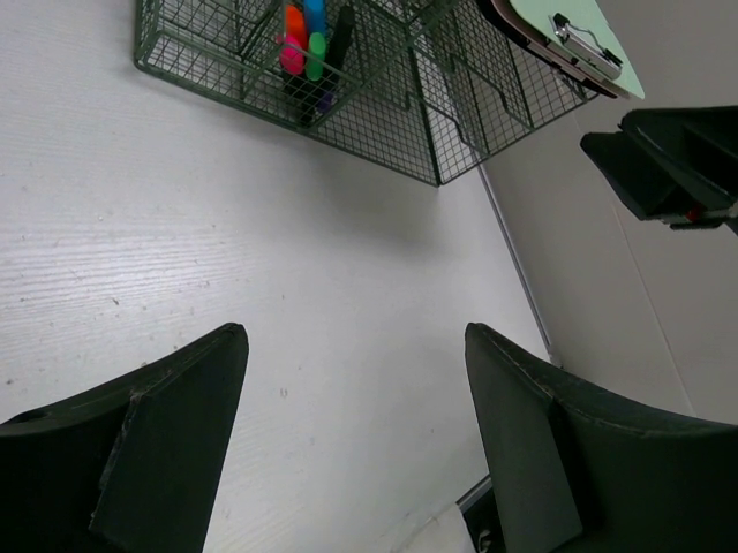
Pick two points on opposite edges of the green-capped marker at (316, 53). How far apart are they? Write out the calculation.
True size ~ 3.8 cm
Opposite edges: (313, 79), (319, 33)
Size in pixels = sqrt((319 - 313)**2 + (79 - 33)**2) = 46 px
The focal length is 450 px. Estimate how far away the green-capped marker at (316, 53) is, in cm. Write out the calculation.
Depth = focal length * true size / size in pixels = 450 * 3.8 / 46 = 37.2 cm
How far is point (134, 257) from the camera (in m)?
0.310
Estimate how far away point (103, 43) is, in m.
0.347
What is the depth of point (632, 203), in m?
0.339
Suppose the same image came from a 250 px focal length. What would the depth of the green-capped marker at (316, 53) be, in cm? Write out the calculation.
Depth = focal length * true size / size in pixels = 250 * 3.8 / 46 = 20.7 cm
